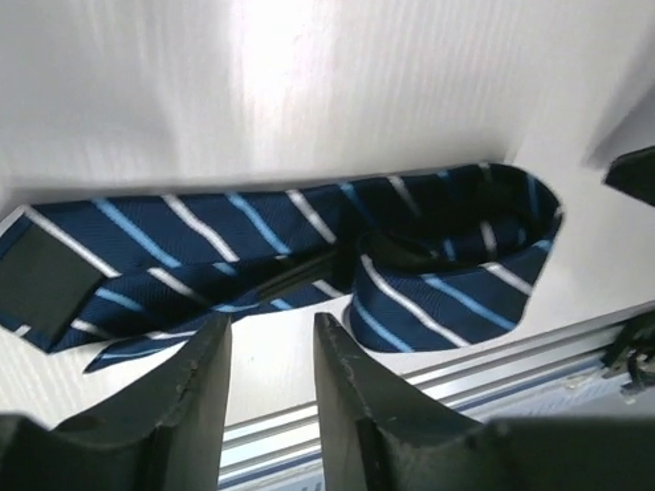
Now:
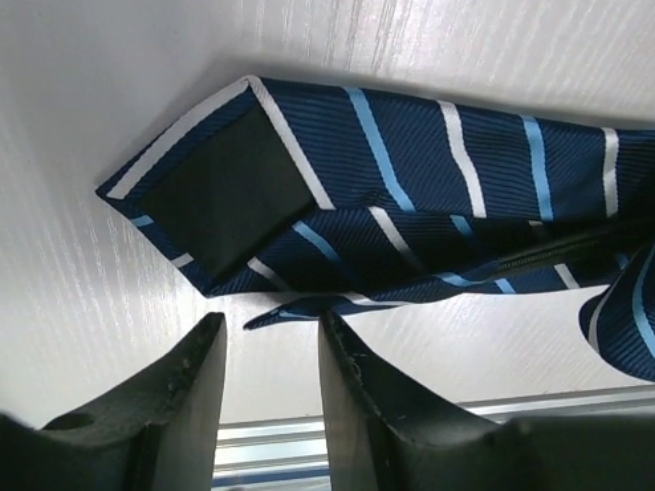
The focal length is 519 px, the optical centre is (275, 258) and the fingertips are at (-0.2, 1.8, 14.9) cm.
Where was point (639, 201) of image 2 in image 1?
[346, 228]
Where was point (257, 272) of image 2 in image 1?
[81, 330]
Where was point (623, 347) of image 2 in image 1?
[365, 333]
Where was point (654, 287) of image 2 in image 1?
[365, 288]
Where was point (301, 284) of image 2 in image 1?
[120, 331]
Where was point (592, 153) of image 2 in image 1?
[288, 207]
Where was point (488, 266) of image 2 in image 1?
[250, 293]
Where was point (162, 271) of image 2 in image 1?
[10, 341]
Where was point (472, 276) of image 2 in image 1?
[241, 303]
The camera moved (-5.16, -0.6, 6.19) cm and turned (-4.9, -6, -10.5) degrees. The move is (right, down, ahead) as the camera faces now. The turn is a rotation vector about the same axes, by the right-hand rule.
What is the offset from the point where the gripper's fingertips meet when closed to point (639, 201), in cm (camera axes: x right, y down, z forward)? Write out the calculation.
Match in image 1: (346, 228)
Lens distortion: small
With the camera's turn undone = (346, 228) rotated by (4.9, 6, 10.5) degrees = (411, 201)
Shift in x = 411 − 639 = -228 px
Pixels from centre = 411 − 275 = 136 px
Depth = (focal length × move right − pixels from centre × move ahead) / shift = (519 × (-5.16) − 136 × 6.19) / (-228) = (-2678.04 − 841.84) / (-228) = -3519.88 / (-228) = 15.4 cm
Right of the camera ≈ 11.0 cm
Down from the camera ≈ -1.7 cm
Offset = (right, down, depth) − fingertips = (11.0, -1.7, 15.4) − (-0.2, 1.8, 14.9) = (11.2, -3.5, 0.5) cm
Between the fingers? no
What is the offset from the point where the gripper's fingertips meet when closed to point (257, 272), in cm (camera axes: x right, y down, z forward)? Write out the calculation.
Match in image 1: (81, 330)
Lens distortion: small
With the camera's turn undone = (81, 330) rotated by (4.9, 6, 10.5) degrees = (136, 254)
Shift in x = 136 − 257 = -121 px
Pixels from centre = 136 − 275 = -139 px
Depth = (focal length × move right − pixels from centre × move ahead) / shift = (519 × (-5.16) − (-139) × 6.19) / (-121) = (-2678.04 − (-860.41)) / (-121) = -1817.63 / (-121) = 15.0 cm
Right of the camera = (x − centre x) × depth / focal length = (257 − 275) × 15.0 / 519 = -0.5 cm
Down from the camera = (y − centre y) × depth / focal length = (272 − 258) × 15.0 / 519 = 0.4 cm
Offset = (right, down, depth) − fingertips = (-0.5, 0.4, 15.0) − (-0.2, 1.8, 14.9) = (-0.3, -1.4, 0.1) cm
Between the fingers? maybe
